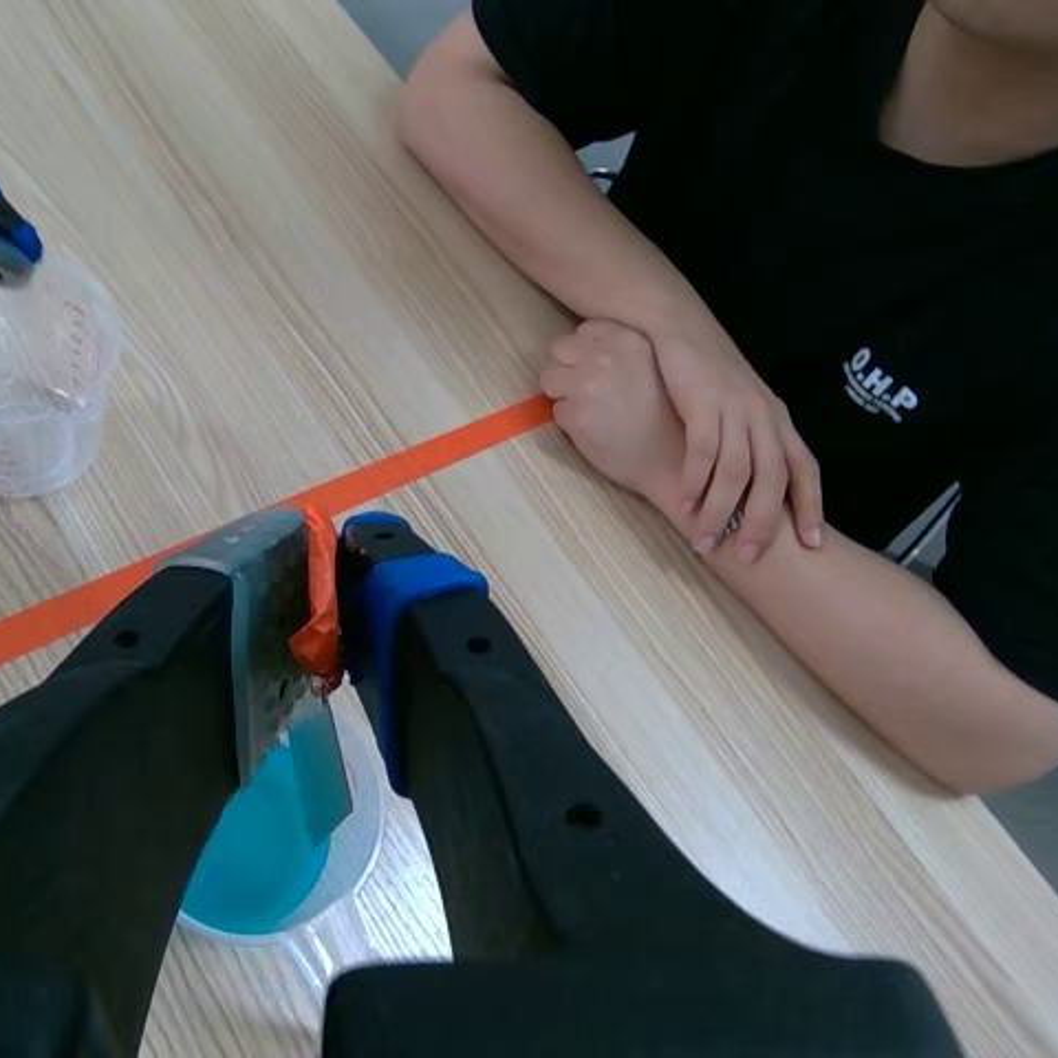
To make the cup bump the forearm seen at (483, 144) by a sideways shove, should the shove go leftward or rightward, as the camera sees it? Rightward
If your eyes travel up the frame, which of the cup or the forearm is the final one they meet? The forearm
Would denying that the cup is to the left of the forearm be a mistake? Yes
